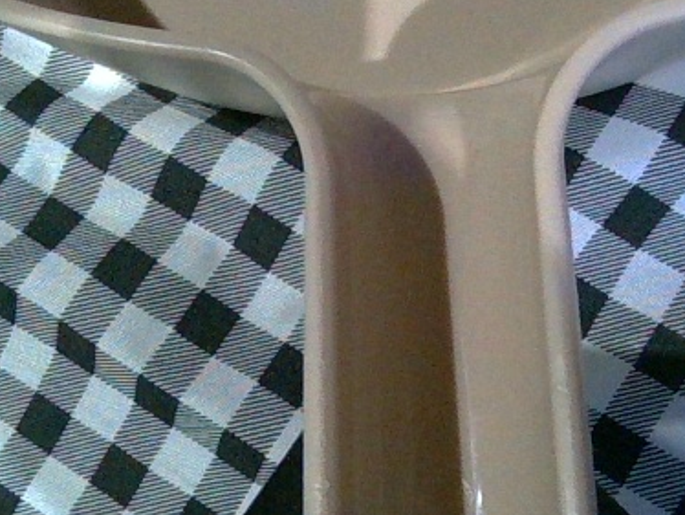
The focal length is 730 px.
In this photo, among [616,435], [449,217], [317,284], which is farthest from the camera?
[616,435]

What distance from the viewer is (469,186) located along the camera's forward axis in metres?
0.098

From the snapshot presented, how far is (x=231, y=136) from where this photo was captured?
15.5 centimetres

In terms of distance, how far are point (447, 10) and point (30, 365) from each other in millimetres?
114

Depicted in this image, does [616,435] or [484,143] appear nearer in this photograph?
[484,143]

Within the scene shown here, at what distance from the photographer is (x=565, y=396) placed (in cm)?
7.4

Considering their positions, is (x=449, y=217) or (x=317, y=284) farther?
(x=449, y=217)

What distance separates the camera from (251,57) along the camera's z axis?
8.7cm

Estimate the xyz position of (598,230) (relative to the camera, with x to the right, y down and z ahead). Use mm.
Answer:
(49, -5, 140)

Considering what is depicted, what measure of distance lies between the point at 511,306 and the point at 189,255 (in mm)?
83

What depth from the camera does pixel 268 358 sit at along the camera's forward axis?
14.6 cm

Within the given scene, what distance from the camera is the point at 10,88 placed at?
16.5cm

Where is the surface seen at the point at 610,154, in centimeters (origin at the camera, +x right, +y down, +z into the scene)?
(5.2, -2.0, 14.2)

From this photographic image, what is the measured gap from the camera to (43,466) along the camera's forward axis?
0.151 meters

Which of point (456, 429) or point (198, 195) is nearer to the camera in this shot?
point (456, 429)

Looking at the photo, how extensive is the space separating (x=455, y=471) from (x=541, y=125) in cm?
4.1

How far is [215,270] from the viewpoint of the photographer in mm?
150

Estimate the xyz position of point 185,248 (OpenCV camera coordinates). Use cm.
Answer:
(-3.2, -0.2, 15.2)

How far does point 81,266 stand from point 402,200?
0.277ft

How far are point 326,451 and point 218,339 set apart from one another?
7.9cm

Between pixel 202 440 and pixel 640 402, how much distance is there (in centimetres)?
8.5

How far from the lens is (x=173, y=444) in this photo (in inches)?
5.80

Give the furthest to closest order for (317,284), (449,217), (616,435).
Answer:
(616,435)
(449,217)
(317,284)
